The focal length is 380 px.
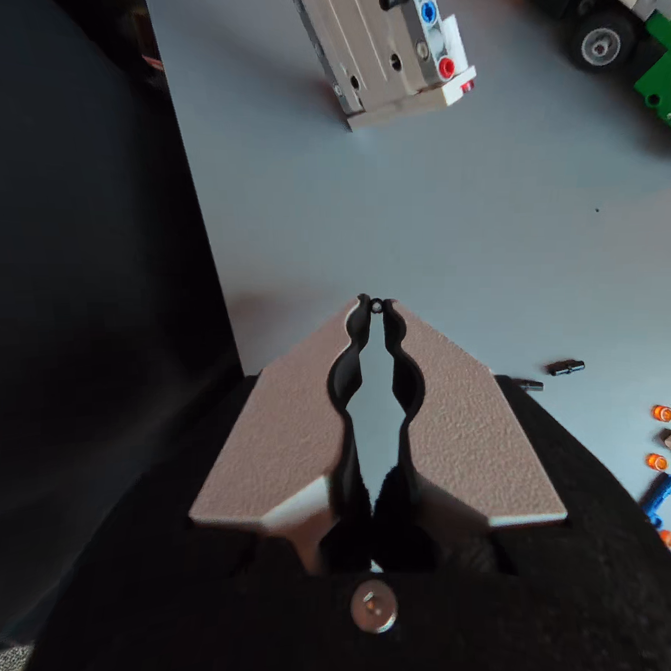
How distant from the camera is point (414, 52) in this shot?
0.127m

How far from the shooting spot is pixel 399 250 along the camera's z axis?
0.622 feet

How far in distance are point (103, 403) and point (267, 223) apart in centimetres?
11.0

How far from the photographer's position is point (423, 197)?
0.626 ft

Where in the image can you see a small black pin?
(376, 307)

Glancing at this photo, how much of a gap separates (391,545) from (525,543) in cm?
13.3

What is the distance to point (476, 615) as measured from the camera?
0.046 metres

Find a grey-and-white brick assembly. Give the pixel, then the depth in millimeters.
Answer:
[369,10], 132 millimeters

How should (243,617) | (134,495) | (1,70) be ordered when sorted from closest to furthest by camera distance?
(243,617)
(134,495)
(1,70)

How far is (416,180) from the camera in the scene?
192 mm

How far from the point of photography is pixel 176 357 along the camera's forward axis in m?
0.208

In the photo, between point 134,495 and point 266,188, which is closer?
point 134,495

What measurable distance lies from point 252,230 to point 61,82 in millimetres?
110

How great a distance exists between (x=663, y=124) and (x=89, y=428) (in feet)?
1.047

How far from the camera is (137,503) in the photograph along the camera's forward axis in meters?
0.070

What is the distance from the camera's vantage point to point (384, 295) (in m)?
0.188

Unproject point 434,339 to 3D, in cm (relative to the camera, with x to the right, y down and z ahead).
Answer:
(2.9, 0.1, 10.6)

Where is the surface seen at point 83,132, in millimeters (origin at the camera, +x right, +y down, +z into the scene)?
(-117, -96, 200)
